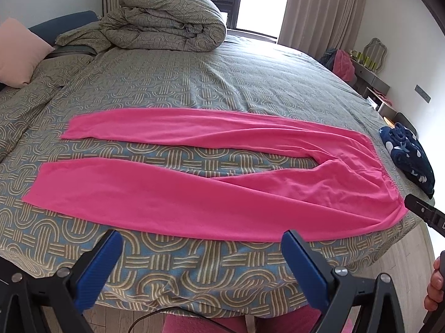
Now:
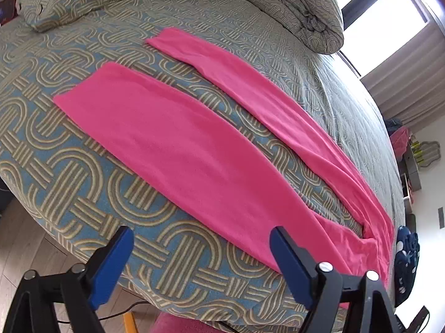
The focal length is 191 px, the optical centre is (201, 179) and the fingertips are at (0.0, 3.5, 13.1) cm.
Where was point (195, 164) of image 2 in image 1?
[103, 195]
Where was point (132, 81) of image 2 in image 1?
[59, 168]
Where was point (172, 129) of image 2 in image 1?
[86, 182]
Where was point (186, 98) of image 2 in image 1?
[91, 160]
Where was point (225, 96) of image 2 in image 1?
[117, 142]
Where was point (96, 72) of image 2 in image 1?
[39, 173]
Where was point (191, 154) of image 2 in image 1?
[100, 191]
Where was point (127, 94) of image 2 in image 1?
[57, 177]
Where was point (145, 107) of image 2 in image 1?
[69, 179]
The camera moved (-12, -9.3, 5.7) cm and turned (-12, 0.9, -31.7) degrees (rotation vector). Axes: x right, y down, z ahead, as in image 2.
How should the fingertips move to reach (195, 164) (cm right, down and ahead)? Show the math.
Same point in image 1: (103, 195)
Lens distortion: too large to triangulate
Estimated depth ~ 18.8 cm
Right of the camera = (x - centre x) * depth / focal length = (195 - 201) * 18.8 / 191 = -0.6 cm
Down from the camera = (y - centre y) * depth / focal length = (164 - 179) * 18.8 / 191 = -1.5 cm
Offset = (right, down, depth) - fingertips = (-0.6, -1.5, 18.8) - (0.0, 3.5, 13.1) = (-0.6, -5.0, 5.7) cm
Would the fingertips close on that exact spot? no
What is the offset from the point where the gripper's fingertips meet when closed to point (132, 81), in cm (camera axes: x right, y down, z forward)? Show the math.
Same point in image 1: (59, 168)
Lens distortion: too large to triangulate
Estimated depth ~ 19.3 cm
Right of the camera ~ -8.0 cm
Down from the camera ~ -11.5 cm
Offset = (right, down, depth) - fingertips = (-8.0, -11.5, 19.3) - (0.0, 3.5, 13.1) = (-8.0, -15.0, 6.2) cm
Would the fingertips close on that exact spot? no
